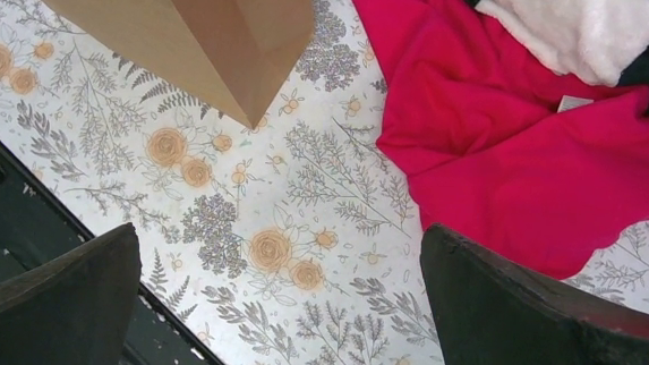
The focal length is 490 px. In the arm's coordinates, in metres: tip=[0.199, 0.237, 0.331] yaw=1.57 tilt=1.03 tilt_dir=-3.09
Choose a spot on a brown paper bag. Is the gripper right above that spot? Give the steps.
Brown paper bag: at (195, 6)
Spot straight below the gripper: (314, 243)
Gap right in the picture ≈ -0.050 m
Gap up in the picture ≈ 0.117 m
Picture right, in the arm's axes = (cos(yaw), sin(yaw)) = (cos(1.57), sin(1.57)) = (0.001, 1.000)
Picture up, in the arm's axes = (-sin(yaw), cos(yaw)) = (-1.000, 0.001)
Move = gap right × picture right + gap up × picture up = -0.050 × (0.001, 1.000) + 0.117 × (-1.000, 0.001) = (-0.117, -0.050) m
New position = tip + move = (0.199, 0.237) + (-0.117, -0.050) = (0.082, 0.187) m
Distance to move = √((-0.117)² + (-0.050)²) = 0.127 m
Lined up (within 0.02 m)? 0.127 ≥ 0.02, so no
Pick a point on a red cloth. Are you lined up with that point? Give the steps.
Red cloth: at (539, 178)
Spot straight below the gripper: (314, 243)
Gap right in the picture ≈ 0.200 m
Gap up in the picture ≈ 0.054 m
Picture right, in the arm's axes = (cos(yaw), sin(yaw)) = (cos(1.57), sin(1.57)) = (0.001, 1.000)
Picture up, in the arm's axes = (-sin(yaw), cos(yaw)) = (-1.000, 0.001)
Move = gap right × picture right + gap up × picture up = 0.200 × (0.001, 1.000) + 0.054 × (-1.000, 0.001) = (-0.054, 0.200) m
New position = tip + move = (0.199, 0.237) + (-0.054, 0.200) = (0.145, 0.437) m
Distance to move = √((-0.054)² + 0.200²) = 0.207 m
Lined up (within 0.02 m)? 0.207 ≥ 0.02, so no
